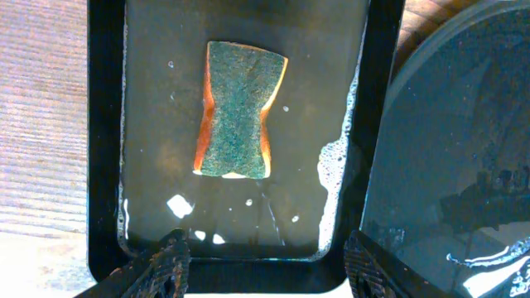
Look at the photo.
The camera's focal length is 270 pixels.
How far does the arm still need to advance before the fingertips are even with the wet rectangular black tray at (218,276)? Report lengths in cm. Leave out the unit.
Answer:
7.2
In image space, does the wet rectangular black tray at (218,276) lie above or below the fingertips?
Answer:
below
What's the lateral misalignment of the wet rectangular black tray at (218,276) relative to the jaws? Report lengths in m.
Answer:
left 0.037
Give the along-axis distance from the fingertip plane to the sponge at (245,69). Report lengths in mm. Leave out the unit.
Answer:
113
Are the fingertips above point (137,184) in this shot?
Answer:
no
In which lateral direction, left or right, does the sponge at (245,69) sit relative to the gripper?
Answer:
left
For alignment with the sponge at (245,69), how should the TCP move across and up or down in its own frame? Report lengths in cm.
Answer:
left 1.4, then up 4.1
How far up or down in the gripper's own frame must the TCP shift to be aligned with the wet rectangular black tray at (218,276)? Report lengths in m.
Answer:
down 0.106
